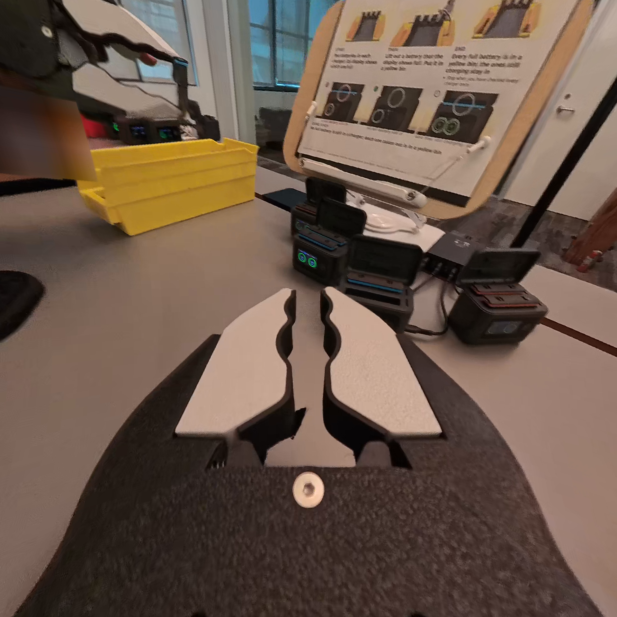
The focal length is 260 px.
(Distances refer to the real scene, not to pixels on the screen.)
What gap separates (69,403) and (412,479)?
0.266 metres

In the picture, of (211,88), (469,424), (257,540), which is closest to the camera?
(257,540)

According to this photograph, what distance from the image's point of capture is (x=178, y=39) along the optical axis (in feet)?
10.452

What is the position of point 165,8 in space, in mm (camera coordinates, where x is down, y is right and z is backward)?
(-3460, -1646, -2989)

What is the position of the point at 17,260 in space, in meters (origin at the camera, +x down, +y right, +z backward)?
(-0.065, -0.389, -0.346)

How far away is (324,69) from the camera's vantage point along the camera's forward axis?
0.399 metres

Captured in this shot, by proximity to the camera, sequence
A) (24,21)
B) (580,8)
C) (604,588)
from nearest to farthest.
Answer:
(604,588) < (24,21) < (580,8)

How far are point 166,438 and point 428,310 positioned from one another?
32.5cm

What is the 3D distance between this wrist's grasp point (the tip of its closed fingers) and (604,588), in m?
0.239

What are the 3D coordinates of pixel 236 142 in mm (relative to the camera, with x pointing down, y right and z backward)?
(-344, -150, -537)

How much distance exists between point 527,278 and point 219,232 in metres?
0.501

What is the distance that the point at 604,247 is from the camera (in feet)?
6.001

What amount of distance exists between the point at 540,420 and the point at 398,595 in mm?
269

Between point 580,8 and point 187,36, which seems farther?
point 187,36

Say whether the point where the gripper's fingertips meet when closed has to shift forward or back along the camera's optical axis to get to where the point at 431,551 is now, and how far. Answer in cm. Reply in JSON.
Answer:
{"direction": "back", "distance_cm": 10.2}

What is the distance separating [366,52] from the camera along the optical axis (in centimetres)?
35.9

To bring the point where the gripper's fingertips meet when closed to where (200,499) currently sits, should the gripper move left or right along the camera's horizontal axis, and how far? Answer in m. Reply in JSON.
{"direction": "left", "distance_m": 0.020}

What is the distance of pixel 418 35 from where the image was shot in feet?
1.053

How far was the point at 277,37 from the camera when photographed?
3.931 meters

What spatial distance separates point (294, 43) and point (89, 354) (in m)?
5.816

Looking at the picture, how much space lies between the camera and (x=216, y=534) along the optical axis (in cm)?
4.4

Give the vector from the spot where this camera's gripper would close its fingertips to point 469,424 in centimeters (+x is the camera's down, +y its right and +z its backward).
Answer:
(3.8, 4.0, 7.9)

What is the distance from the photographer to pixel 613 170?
8.191 feet

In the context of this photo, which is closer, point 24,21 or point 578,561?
point 578,561

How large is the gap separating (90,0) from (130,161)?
24.5cm

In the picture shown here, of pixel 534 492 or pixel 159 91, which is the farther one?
pixel 159 91

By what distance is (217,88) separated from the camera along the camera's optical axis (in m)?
3.626
